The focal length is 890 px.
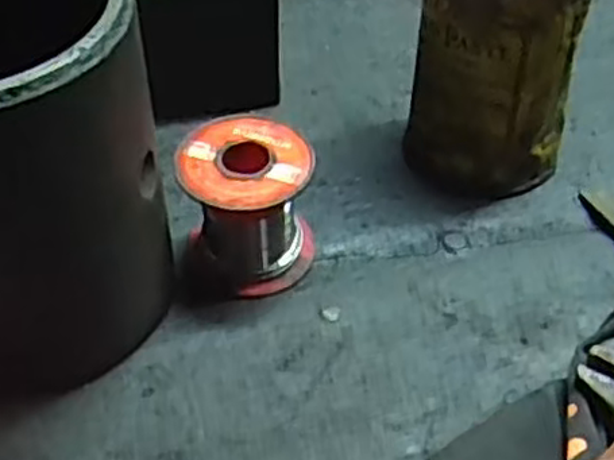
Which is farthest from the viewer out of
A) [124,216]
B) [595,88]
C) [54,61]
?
[595,88]

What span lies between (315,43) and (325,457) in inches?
11.01

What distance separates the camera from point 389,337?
354mm

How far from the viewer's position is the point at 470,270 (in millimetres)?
383

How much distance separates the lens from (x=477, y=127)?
39.6 cm

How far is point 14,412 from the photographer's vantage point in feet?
1.101

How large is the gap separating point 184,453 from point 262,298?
7.8 cm

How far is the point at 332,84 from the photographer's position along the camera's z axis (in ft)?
1.617

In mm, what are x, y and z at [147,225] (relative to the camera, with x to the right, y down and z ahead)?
(-57, -1, 327)

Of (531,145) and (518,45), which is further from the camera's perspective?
(531,145)

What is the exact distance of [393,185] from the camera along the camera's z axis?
424 mm

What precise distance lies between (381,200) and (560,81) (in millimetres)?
96

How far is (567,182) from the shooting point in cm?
42.6

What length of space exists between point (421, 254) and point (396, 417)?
3.44 inches

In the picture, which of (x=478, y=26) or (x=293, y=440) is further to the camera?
(x=478, y=26)

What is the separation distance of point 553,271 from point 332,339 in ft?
0.345

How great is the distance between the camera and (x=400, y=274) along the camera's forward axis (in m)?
0.380

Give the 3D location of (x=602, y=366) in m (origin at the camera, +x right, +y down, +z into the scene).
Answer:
(0.105, 0.048, 0.310)

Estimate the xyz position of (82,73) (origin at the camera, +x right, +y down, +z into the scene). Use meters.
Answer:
(-0.064, -0.045, 0.262)

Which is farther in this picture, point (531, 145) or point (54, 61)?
point (531, 145)

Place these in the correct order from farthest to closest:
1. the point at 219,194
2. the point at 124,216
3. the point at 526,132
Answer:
the point at 526,132 → the point at 219,194 → the point at 124,216

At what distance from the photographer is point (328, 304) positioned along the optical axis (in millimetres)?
367
